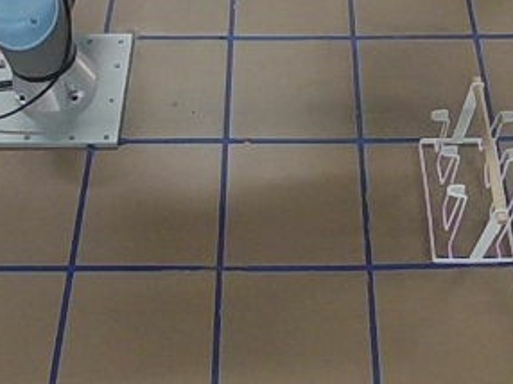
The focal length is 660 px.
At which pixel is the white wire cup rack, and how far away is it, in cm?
(472, 205), 111.4 cm
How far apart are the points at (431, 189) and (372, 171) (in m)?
0.105
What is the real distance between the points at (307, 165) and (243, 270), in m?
0.220
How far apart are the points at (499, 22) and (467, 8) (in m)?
0.072
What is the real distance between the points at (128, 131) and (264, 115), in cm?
24.7
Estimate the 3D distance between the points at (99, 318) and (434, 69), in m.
0.749
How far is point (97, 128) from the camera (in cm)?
118.1
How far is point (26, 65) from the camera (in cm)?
108.6
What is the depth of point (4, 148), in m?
1.176
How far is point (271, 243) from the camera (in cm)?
108.5
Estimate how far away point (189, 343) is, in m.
1.003
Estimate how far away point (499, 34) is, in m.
1.300
